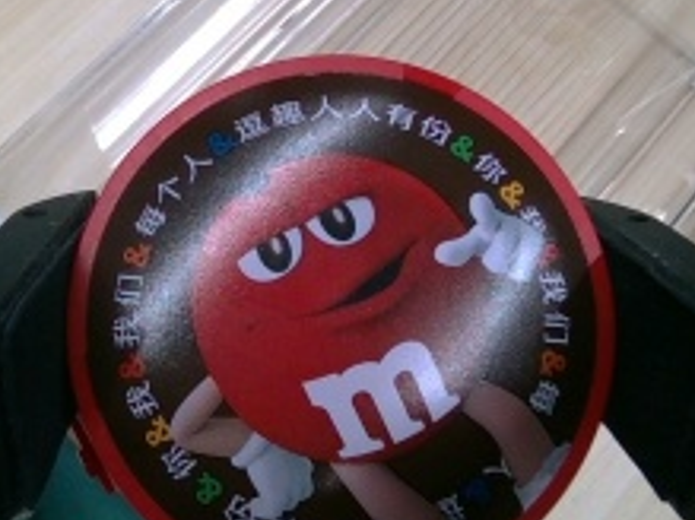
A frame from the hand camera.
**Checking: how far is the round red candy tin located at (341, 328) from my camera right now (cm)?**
It's about 8.5 centimetres away.

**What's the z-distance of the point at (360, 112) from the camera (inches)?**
Somewhere near 3.4 inches.

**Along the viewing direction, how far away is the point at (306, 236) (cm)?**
That's 8.5 centimetres.

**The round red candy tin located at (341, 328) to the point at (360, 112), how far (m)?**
approx 0.027 metres

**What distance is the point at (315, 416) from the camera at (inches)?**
Approximately 3.3 inches.

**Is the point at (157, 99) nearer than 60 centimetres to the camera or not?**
yes

